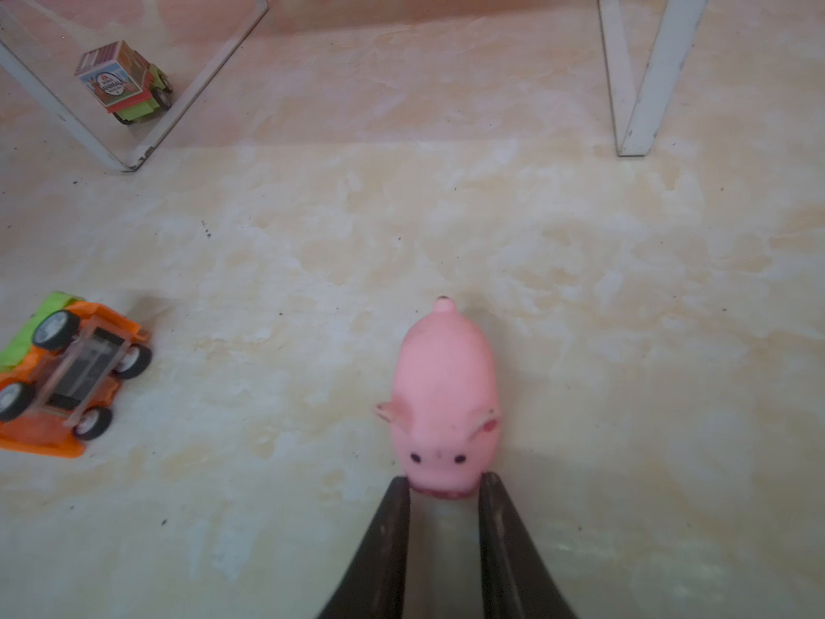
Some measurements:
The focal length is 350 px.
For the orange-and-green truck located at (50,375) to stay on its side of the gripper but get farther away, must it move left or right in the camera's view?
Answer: left
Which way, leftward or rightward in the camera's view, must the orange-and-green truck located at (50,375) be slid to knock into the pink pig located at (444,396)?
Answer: rightward
